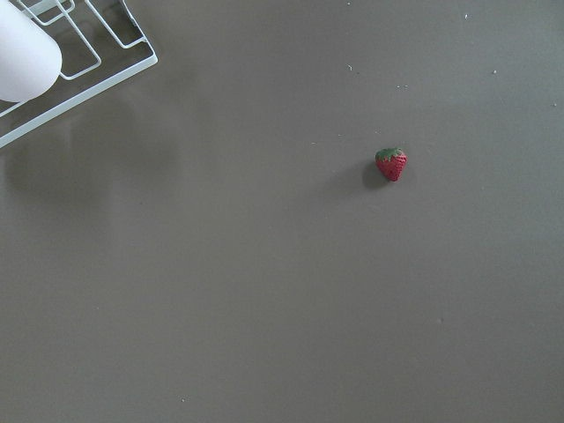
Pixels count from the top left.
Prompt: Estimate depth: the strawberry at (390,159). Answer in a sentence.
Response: The distance from the camera to the strawberry at (390,159) is 17.2 in.

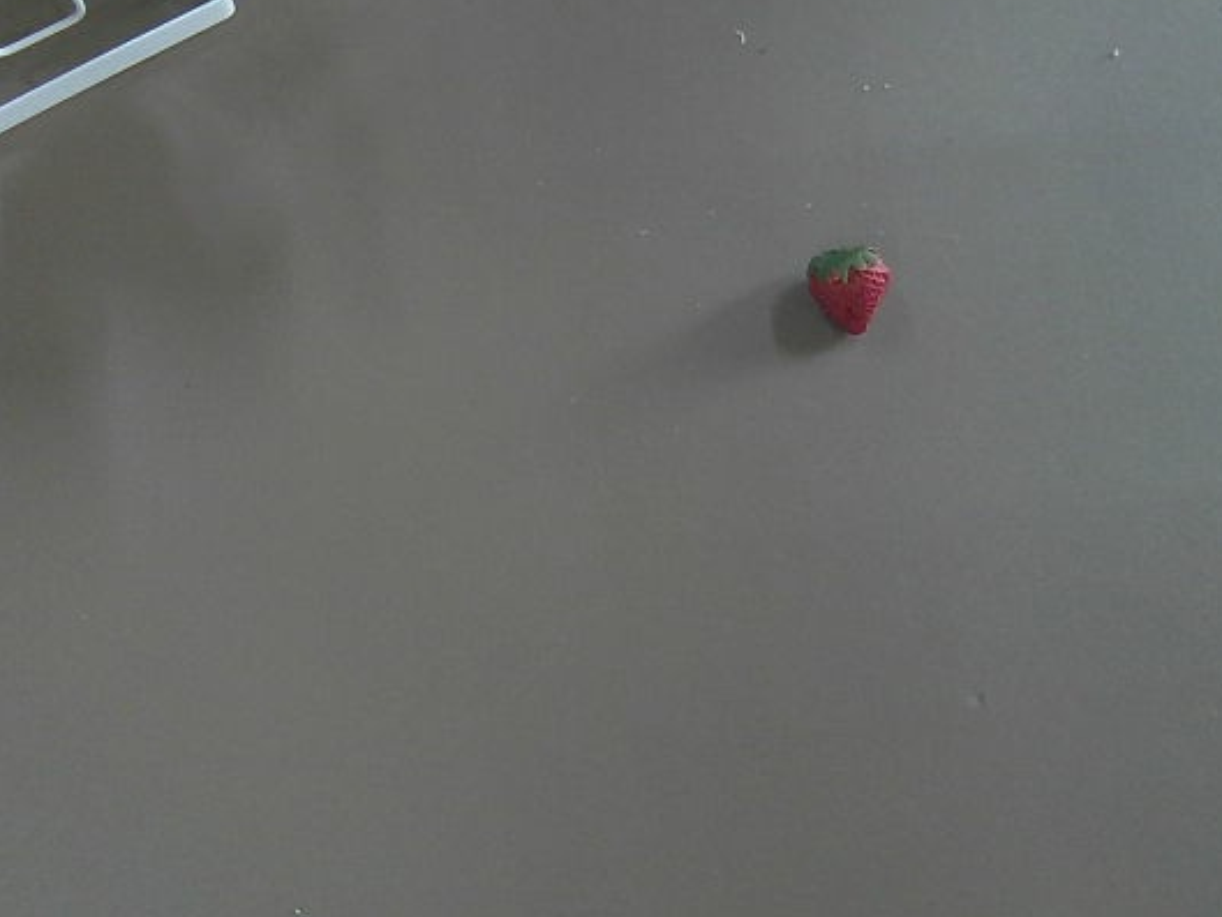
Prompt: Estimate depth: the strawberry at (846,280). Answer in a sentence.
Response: The distance from the camera to the strawberry at (846,280) is 17.2 in.

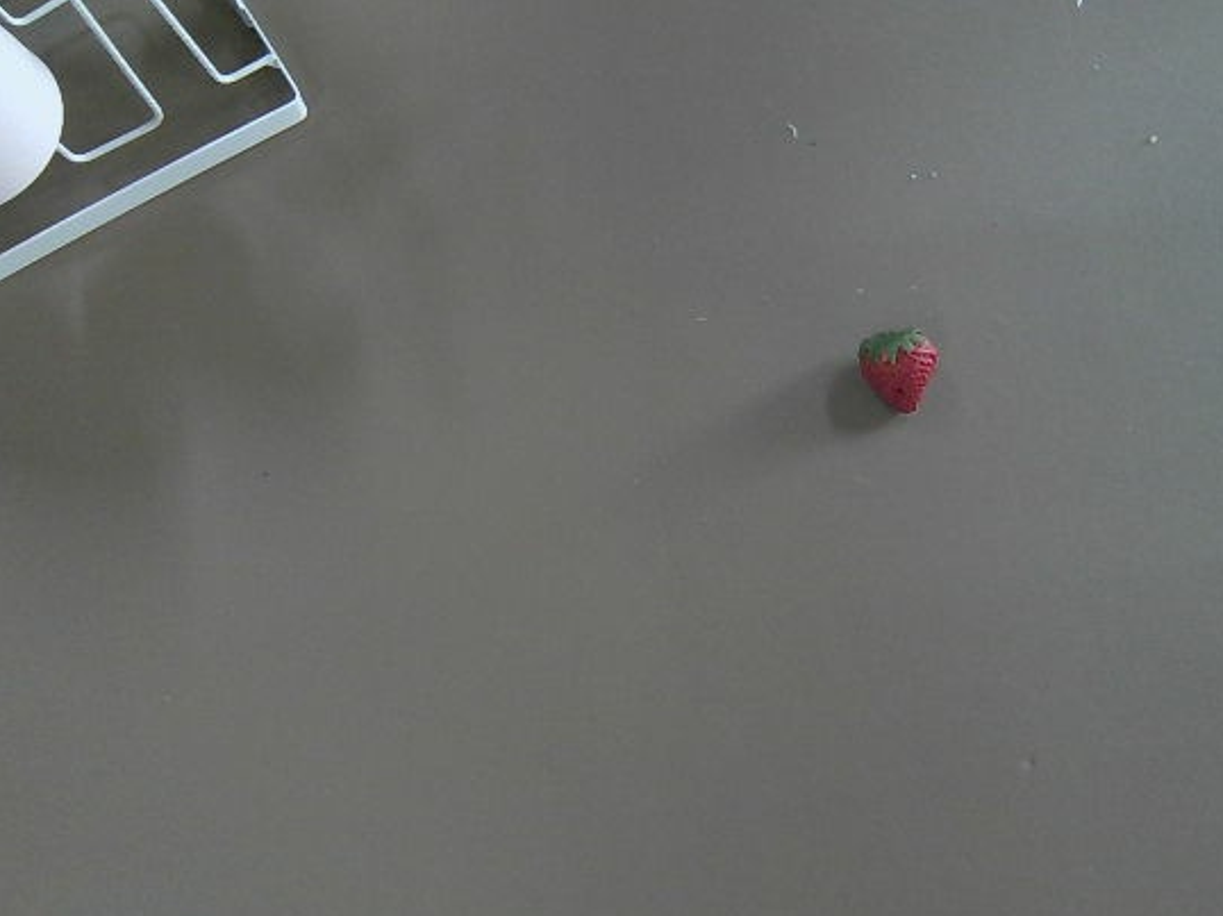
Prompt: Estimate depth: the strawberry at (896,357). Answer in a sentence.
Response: The distance from the camera to the strawberry at (896,357) is 17.6 in.

